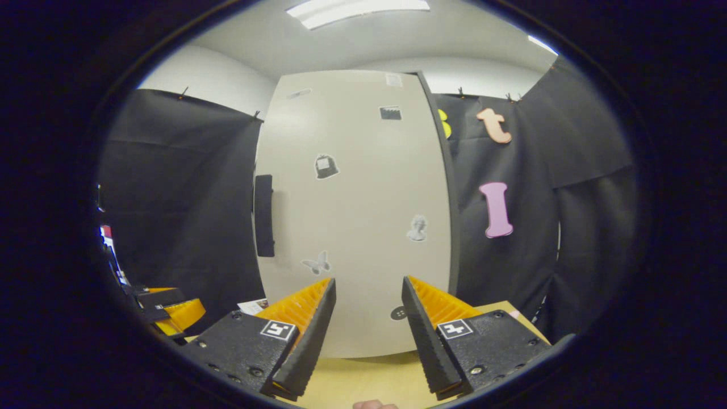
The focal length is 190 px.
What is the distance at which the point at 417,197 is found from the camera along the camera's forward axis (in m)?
0.316

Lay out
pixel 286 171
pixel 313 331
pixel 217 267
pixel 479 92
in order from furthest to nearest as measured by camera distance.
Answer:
pixel 479 92 > pixel 217 267 > pixel 286 171 > pixel 313 331

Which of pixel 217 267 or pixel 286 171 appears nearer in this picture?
pixel 286 171

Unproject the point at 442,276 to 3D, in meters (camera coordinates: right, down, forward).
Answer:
(0.154, 0.153, 0.317)

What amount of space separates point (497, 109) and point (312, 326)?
4.543ft

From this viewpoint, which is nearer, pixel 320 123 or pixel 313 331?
pixel 313 331

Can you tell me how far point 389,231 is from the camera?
0.305m

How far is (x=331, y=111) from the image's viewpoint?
0.302 m

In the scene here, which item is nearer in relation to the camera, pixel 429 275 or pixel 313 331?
pixel 313 331

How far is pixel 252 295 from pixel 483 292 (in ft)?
3.962

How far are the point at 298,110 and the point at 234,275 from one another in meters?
0.766

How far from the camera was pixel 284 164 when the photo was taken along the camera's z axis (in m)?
0.284

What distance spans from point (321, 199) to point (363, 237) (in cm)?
9.8

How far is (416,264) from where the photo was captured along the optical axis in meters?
0.310

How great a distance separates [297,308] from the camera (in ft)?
0.311

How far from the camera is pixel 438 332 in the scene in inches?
2.50

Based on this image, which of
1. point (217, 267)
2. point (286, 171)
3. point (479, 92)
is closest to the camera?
point (286, 171)

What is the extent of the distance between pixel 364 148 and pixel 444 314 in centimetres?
29.9

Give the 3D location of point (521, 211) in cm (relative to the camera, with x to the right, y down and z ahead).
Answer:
(85.2, 1.8, 72.2)

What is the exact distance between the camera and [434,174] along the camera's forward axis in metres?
0.325

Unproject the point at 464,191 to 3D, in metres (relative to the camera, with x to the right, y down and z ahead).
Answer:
(0.539, -0.105, 0.879)

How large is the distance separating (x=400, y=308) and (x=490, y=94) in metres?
1.455

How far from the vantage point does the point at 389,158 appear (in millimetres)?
313
